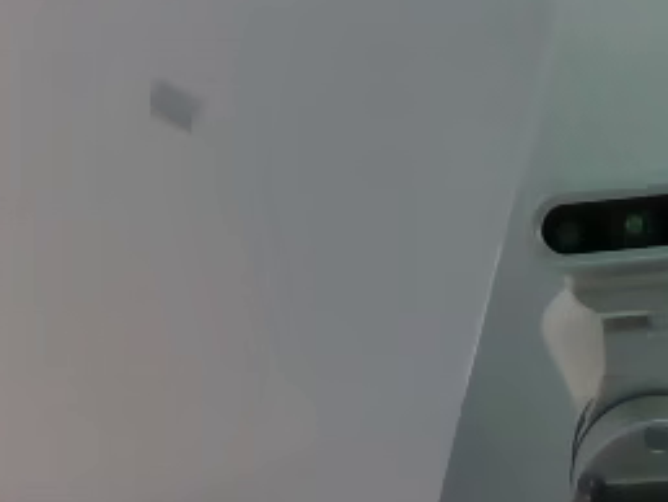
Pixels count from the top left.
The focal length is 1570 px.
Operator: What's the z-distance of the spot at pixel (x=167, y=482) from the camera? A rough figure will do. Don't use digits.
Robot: ninety-four centimetres
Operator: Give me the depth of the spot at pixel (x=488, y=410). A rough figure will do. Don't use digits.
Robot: two hundred seventy-one centimetres
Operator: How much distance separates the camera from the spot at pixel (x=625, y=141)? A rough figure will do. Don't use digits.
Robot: two hundred sixty-five centimetres
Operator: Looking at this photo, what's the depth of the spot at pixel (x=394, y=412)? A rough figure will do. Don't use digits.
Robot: ninety-one centimetres
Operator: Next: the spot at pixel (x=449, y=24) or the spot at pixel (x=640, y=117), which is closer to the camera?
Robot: the spot at pixel (x=449, y=24)
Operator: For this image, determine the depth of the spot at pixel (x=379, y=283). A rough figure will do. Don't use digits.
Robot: ninety-one centimetres
